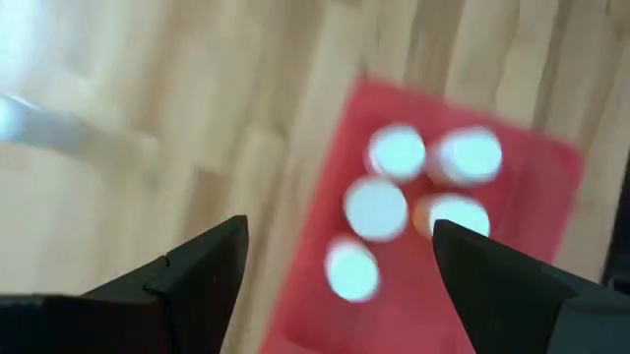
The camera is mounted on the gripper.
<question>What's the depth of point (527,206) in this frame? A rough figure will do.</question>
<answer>It's roughly 30 centimetres from the lens.</answer>
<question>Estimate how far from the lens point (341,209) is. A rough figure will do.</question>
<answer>Estimated at 31 centimetres.</answer>
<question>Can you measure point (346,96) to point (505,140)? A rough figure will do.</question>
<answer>About 16 centimetres apart.</answer>
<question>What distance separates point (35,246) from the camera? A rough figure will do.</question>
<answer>Estimated at 31 centimetres.</answer>
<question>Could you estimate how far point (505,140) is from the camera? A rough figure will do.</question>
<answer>Roughly 31 centimetres.</answer>
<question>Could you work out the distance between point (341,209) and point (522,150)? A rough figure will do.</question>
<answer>The distance is about 18 centimetres.</answer>
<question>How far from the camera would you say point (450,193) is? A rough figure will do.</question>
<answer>That's 30 centimetres.</answer>
